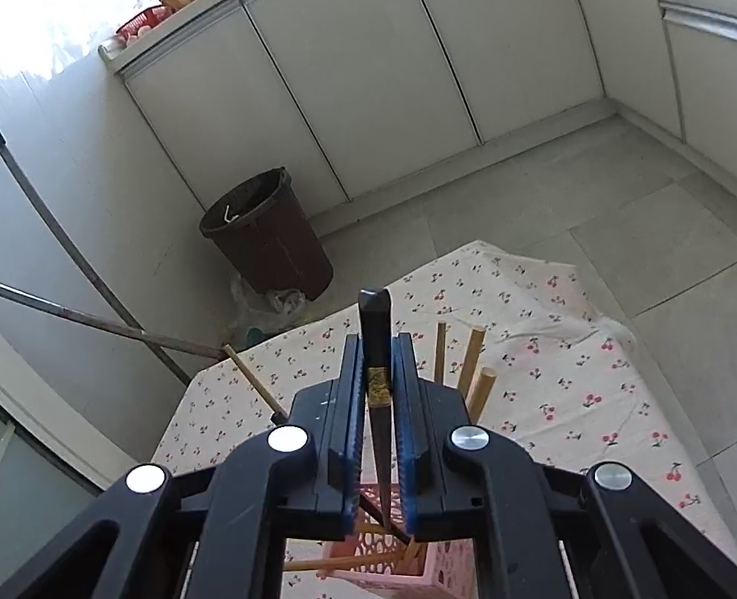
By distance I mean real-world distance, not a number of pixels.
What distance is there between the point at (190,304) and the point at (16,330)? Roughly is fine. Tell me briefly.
Close to 53 centimetres.
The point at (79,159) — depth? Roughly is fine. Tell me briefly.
Maybe 83 centimetres.
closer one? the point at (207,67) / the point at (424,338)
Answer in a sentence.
It looks like the point at (424,338) is nearer.
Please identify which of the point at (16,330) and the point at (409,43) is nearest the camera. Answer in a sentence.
It's the point at (16,330).
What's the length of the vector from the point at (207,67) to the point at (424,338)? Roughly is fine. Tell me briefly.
roughly 94 centimetres
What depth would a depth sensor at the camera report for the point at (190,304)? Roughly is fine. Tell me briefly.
Around 108 centimetres.
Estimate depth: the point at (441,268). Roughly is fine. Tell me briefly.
Close to 59 centimetres.
